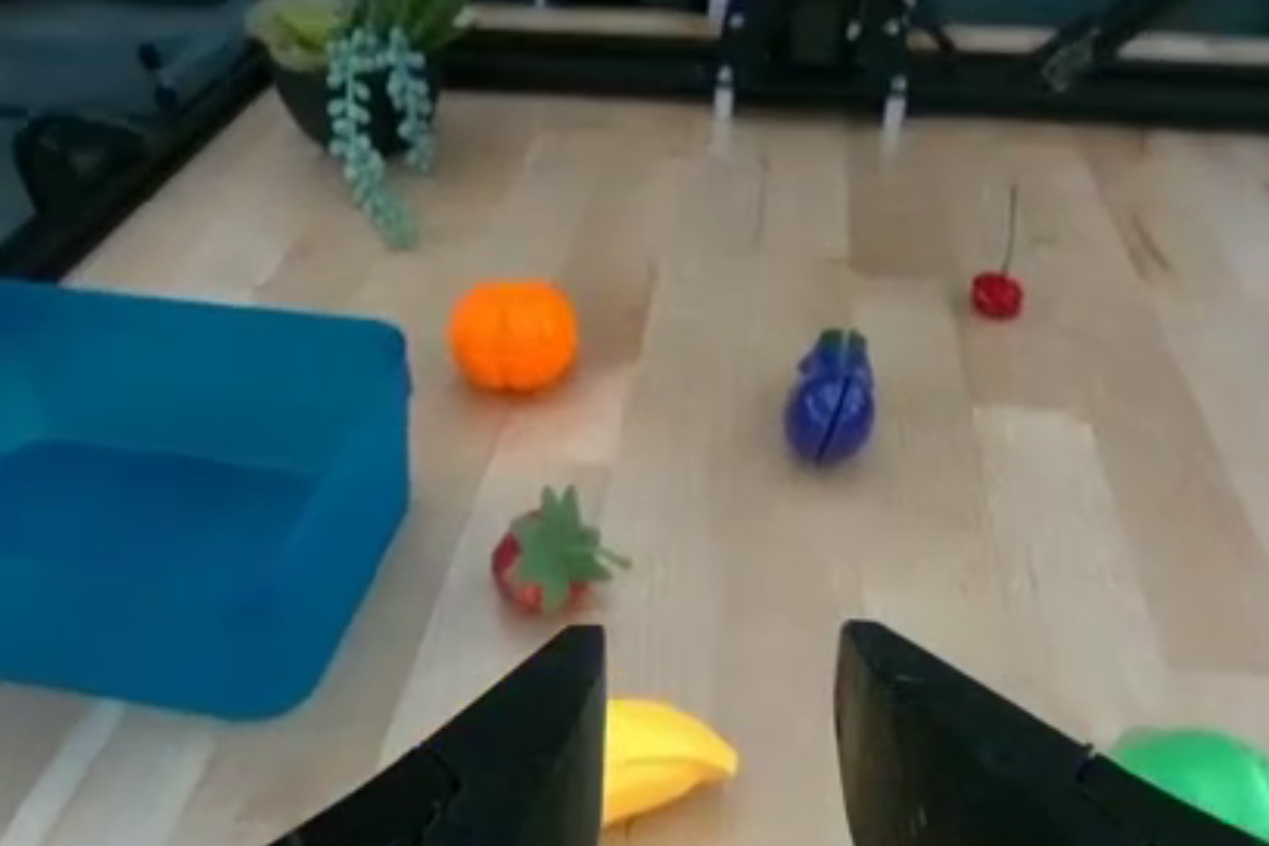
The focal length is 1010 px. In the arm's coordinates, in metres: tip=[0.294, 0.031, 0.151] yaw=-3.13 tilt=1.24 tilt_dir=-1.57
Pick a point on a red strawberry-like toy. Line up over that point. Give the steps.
Red strawberry-like toy: at (552, 561)
Where the gripper would land: below the image
Error right in the image: about -0.035 m
Error up in the image: about 0.159 m
Image right, in the arm's axes = (cos(yaw), sin(yaw)) = (cos(-3.13), sin(-3.13)) = (-1.000, -0.012)
Image up, in the arm's axes = (-sin(yaw), cos(yaw)) = (0.012, -1.000)
Move = error right * image right + error up * image up = -0.035 * (-1.000, -0.012) + 0.159 * (0.012, -1.000) = (0.037, -0.159) m
New position = tip + move = (0.294, 0.031) + (0.037, -0.159) = (0.331, -0.128) m
Distance to move = sqrt(0.037^2 + (-0.159)^2) = 0.163 m
Lined up before moving (within 0.02 m)? 0.163 >= 0.02, so no
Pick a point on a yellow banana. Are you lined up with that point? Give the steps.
Yellow banana: at (670, 754)
Where the gripper would land: below the image
Error right in the image: about 0.000 m
Error up in the image: about 0.086 m
Image right, in the arm's axes = (cos(yaw), sin(yaw)) = (cos(-3.13), sin(-3.13)) = (-1.000, -0.012)
Image up, in the arm's axes = (-sin(yaw), cos(yaw)) = (0.012, -1.000)
Move = error right * image right + error up * image up = 0.000 * (-1.000, -0.012) + 0.086 * (0.012, -1.000) = (0.001, -0.086) m
New position = tip + move = (0.294, 0.031) + (0.001, -0.086) = (0.295, -0.055) m
Distance to move = sqrt(0.001^2 + (-0.086)^2) = 0.086 m
Lined up (within 0.02 m)? 0.086 >= 0.02, so no
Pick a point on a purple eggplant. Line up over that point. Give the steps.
Purple eggplant: at (828, 409)
Where the gripper would land: below the image
Error right in the image: about 0.062 m
Error up in the image: about 0.231 m
Image right, in the arm's axes = (cos(yaw), sin(yaw)) = (cos(-3.13), sin(-3.13)) = (-1.000, -0.012)
Image up, in the arm's axes = (-sin(yaw), cos(yaw)) = (0.012, -1.000)
Move = error right * image right + error up * image up = 0.062 * (-1.000, -0.012) + 0.231 * (0.012, -1.000) = (-0.059, -0.232) m
New position = tip + move = (0.294, 0.031) + (-0.059, -0.232) = (0.235, -0.201) m
Distance to move = sqrt((-0.059)^2 + (-0.232)^2) = 0.239 m
Lined up before moving (within 0.02 m)? 0.239 >= 0.02, so no
